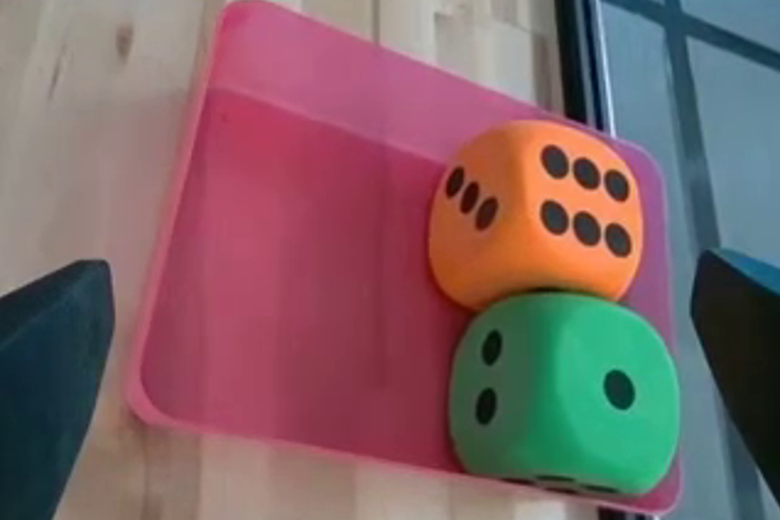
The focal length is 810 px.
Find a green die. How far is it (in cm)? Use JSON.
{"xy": [565, 376], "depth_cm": 33.8}
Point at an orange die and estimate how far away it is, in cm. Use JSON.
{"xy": [538, 219], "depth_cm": 36.4}
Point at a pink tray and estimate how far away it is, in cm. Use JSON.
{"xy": [298, 327], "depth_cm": 38.2}
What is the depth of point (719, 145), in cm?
197.4
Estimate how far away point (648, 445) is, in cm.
34.4
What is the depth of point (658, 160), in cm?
185.6
